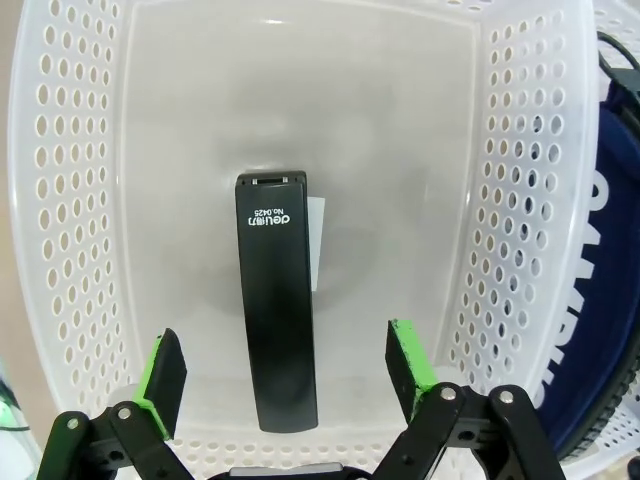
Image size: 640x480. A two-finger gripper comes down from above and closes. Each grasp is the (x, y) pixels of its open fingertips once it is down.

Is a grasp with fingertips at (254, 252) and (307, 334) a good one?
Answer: No

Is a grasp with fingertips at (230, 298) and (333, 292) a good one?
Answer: Yes

